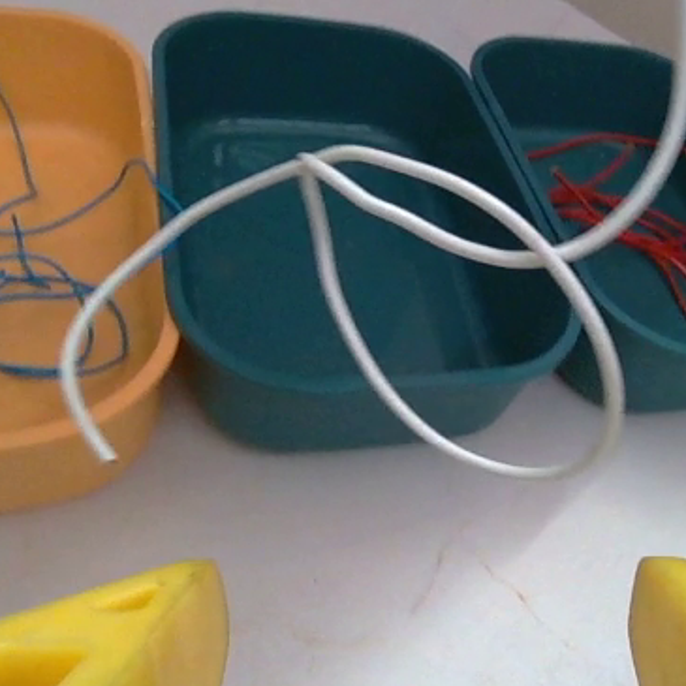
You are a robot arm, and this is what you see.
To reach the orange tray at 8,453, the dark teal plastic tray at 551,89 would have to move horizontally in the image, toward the left.
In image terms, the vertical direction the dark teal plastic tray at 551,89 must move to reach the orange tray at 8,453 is down.
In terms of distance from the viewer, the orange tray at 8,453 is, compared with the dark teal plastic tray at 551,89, closer.
